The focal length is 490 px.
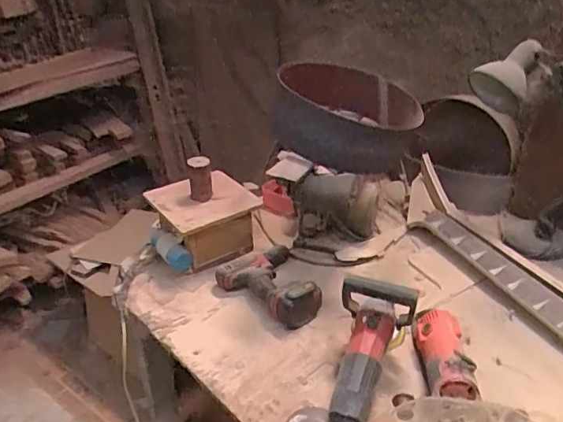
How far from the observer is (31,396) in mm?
1638

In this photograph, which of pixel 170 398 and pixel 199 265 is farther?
pixel 170 398

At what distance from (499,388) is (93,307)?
1531 millimetres

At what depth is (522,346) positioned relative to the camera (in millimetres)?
858

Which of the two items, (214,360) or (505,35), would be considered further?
(505,35)

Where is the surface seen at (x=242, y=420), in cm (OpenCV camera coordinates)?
(-6.0, 32.9, 75.6)

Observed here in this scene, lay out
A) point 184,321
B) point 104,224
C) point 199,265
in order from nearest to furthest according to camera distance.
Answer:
point 184,321, point 199,265, point 104,224

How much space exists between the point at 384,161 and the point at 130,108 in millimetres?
1356

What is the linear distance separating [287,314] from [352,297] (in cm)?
14.0

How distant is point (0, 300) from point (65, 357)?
12.65 inches

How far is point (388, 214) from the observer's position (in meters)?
1.269

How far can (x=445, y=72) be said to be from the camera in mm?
1284

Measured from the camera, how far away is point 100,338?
1868 millimetres

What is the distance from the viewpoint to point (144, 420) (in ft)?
4.882

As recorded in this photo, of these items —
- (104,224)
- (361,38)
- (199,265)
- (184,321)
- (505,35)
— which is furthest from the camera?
(104,224)

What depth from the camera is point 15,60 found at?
160.9 cm

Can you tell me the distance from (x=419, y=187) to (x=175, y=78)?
1.056 m

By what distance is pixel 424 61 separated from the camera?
1308 mm

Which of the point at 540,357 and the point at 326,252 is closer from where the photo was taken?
the point at 540,357

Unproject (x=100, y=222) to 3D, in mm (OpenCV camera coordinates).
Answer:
(-736, 49, 2025)

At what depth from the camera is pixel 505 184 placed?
3.839 ft

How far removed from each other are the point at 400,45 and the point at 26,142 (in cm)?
129.6

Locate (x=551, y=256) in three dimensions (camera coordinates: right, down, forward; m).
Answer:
(0.593, 0.100, 1.058)
